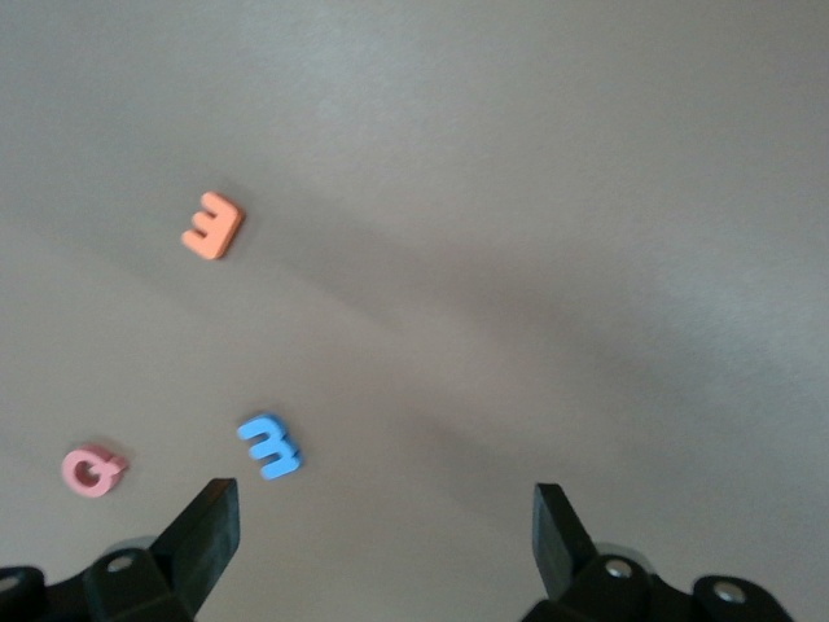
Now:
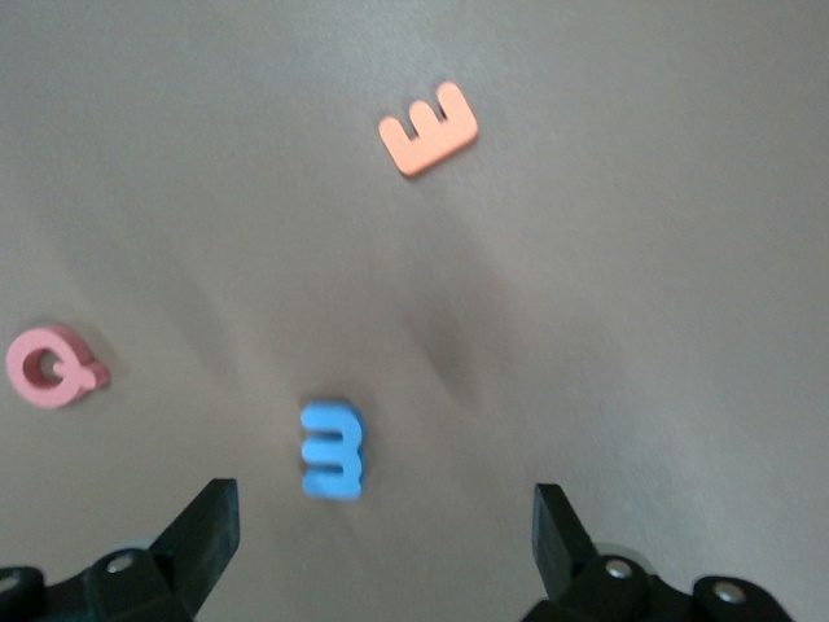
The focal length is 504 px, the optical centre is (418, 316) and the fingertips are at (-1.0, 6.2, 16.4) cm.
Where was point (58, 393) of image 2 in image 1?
[101, 484]
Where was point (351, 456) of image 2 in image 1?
[281, 445]
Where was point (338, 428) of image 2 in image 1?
[264, 430]
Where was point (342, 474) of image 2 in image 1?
[281, 459]
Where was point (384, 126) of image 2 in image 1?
[184, 238]
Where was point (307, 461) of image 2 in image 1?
[256, 460]
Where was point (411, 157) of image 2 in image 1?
[211, 247]
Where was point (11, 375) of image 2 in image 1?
[69, 483]
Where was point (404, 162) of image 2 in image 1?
[209, 252]
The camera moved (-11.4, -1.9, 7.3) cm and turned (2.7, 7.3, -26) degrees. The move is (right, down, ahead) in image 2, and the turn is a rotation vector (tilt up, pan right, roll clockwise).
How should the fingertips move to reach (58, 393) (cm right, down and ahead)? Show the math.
Match in image 1: (101, 484)
Lens distortion: small
Corrected for the turn = (101, 484) rotated by (-2.7, -7.3, 26) degrees = (-54, 338)
Parallax in x = -54 - 58 = -112 px
Pixels from centre = -54 - 418 = -472 px
Depth = (focal length * move right - pixels from centre * move ahead) / parallax = (504 * (-11.4) - (-472) * 7.3) / (-112) = (-5745.6 - (-3445.6)) / (-112) = -2300 / (-112) = 20.5 cm
Right of the camera: about -14.8 cm
Down from the camera: about 3.2 cm
Offset = (right, down, depth) - fingertips = (-14.8, 3.2, 20.5) - (-1.0, 6.2, 16.4) = (-13.8, -3.0, 4.1) cm
Would closing now pinch that exact spot? no
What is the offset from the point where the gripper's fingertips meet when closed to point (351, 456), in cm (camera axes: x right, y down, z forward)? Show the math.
Match in image 1: (281, 445)
Lens distortion: small
Corrected for the turn = (281, 445) rotated by (-2.7, -7.3, 26) degrees = (158, 384)
Parallax in x = 158 - 351 = -193 px
Pixels from centre = 158 - 418 = -260 px
Depth = (focal length * move right - pixels from centre * move ahead) / parallax = (504 * (-11.4) - (-260) * 7.3) / (-193) = (-5745.6 - (-1898)) / (-193) = -3847.6 / (-193) = 19.9 cm
Right of the camera = (x - centre x) * depth / focal length = (351 - 418) * 19.9 / 504 = -2.6 cm
Down from the camera = (y - centre y) * depth / focal length = (456 - 316) * 19.9 / 504 = 5.5 cm
Offset = (right, down, depth) - fingertips = (-2.6, 5.5, 19.9) - (-1.0, 6.2, 16.4) = (-1.6, -0.7, 3.5) cm
Would closing now pinch that exact spot? no
